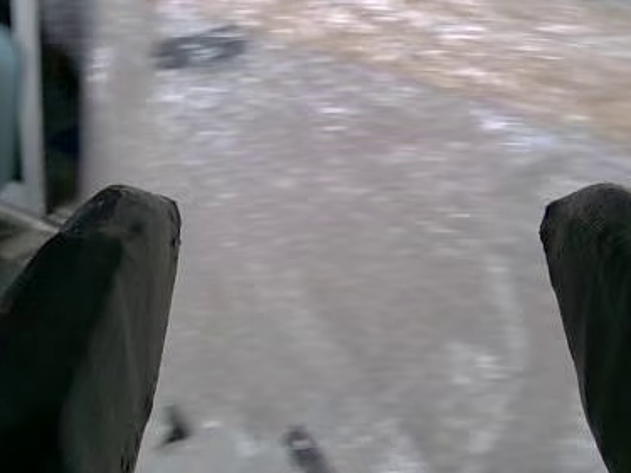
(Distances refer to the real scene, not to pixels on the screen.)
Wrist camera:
> From the spot at (468,118), how far is the spot at (56,246)? Reply in plain English.
The direct distance between the spot at (468,118) and the spot at (56,246) works out to 9.6 inches.
> What distance is the spot at (468,118) from the camera at? Reply in plain English.
The range from the camera to the spot at (468,118) is 11.6 inches.
> How far is the spot at (211,386) from me, looking through this camera? Reply in plain English.
Relative to the camera, the spot at (211,386) sits at a depth of 16.1 inches.
> I want to know how far the spot at (334,451) is from the camera. Reply in plain English.
The spot at (334,451) lies at roughly 15.0 inches from the camera.
